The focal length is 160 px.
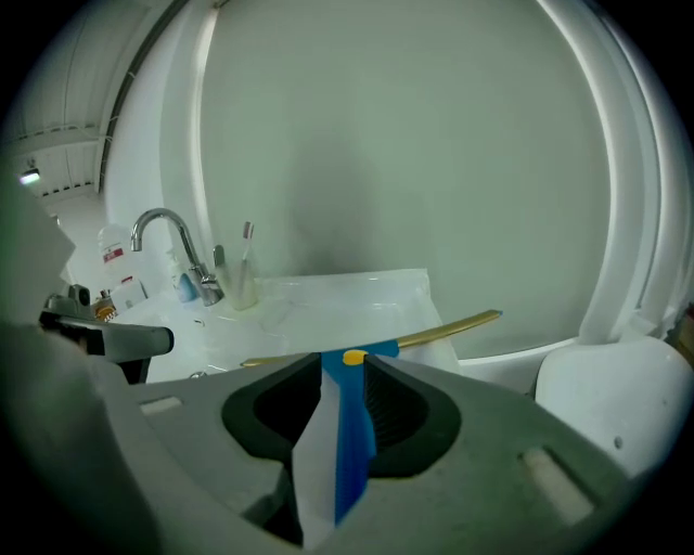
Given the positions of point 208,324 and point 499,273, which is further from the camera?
point 499,273

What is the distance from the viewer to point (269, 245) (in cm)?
47.7

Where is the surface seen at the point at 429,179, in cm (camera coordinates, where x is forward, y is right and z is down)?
(30.7, 18.4, -21.7)

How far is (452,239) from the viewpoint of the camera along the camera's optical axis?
1.115ft

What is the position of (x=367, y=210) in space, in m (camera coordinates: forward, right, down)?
(0.370, 0.049, -0.158)

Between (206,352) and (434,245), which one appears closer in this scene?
(206,352)

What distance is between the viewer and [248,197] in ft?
1.437

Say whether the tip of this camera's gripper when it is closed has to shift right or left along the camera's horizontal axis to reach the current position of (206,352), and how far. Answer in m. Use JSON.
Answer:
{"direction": "left", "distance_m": 0.254}

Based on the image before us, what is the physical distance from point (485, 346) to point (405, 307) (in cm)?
45.3

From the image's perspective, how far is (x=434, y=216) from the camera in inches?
13.15

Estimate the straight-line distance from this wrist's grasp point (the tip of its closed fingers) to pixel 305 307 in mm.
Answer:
228

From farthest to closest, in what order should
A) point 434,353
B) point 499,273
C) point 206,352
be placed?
point 499,273 > point 206,352 > point 434,353

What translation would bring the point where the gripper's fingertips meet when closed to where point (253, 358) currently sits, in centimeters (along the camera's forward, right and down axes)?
(11.8, -14.1, 7.6)

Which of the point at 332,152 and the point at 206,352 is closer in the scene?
the point at 206,352

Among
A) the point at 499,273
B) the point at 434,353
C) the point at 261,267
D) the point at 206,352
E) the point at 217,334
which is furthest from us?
the point at 261,267

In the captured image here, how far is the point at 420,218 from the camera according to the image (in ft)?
1.130

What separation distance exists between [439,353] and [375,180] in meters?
0.359

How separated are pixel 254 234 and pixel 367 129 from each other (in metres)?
0.438

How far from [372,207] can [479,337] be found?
526 mm

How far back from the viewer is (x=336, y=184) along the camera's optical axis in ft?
1.196

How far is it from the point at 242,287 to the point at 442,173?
0.493 metres

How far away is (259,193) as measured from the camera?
0.423 metres

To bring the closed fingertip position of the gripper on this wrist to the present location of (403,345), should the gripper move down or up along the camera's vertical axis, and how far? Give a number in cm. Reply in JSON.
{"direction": "down", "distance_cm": 2.5}

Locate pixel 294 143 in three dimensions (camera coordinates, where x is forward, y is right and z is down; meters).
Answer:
(0.347, -0.136, -0.351)

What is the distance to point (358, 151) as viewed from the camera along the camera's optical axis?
323 millimetres

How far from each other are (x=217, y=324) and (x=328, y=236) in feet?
1.102

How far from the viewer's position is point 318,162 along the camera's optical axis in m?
0.353
